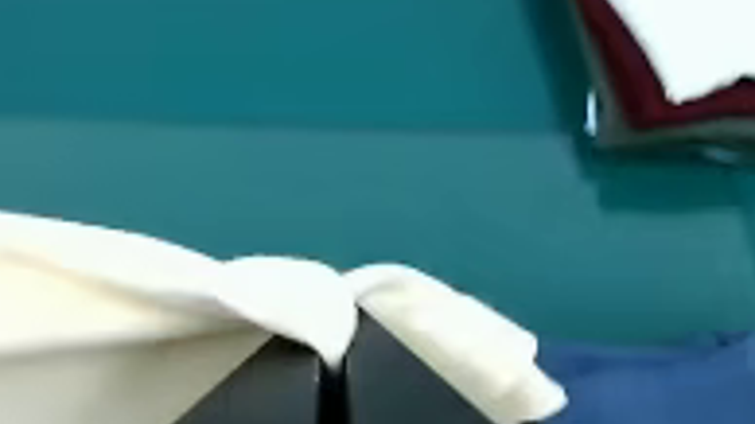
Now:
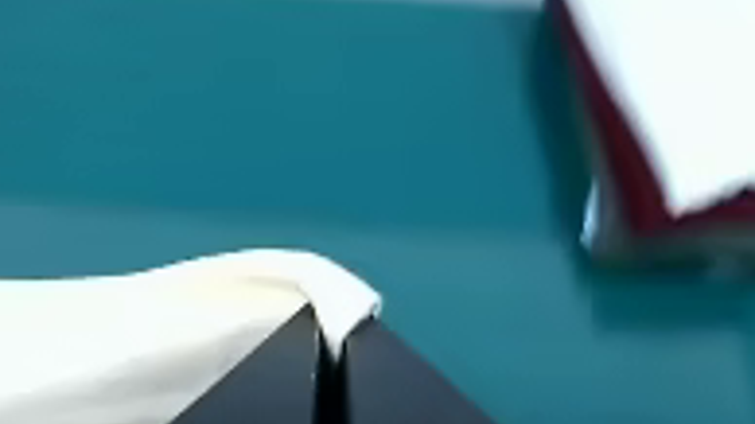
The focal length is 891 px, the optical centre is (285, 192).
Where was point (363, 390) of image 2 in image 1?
on the gripper
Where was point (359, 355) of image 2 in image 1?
on the gripper
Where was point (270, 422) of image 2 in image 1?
on the gripper
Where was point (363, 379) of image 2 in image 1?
on the gripper
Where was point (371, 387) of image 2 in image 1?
on the gripper
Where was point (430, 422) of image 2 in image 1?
on the gripper
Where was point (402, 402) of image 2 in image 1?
on the gripper
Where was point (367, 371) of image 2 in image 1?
on the gripper
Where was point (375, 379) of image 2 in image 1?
on the gripper
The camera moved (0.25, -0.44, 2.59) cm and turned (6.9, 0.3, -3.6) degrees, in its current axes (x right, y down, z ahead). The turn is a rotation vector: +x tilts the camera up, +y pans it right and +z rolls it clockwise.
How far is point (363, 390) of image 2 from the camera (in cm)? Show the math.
Same point in image 1: it moves with the camera, so can't triangulate
Estimated depth ≈ 12.7 cm
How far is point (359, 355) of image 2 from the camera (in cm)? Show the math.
Same point in image 1: it moves with the camera, so can't triangulate
Estimated depth ≈ 14.0 cm
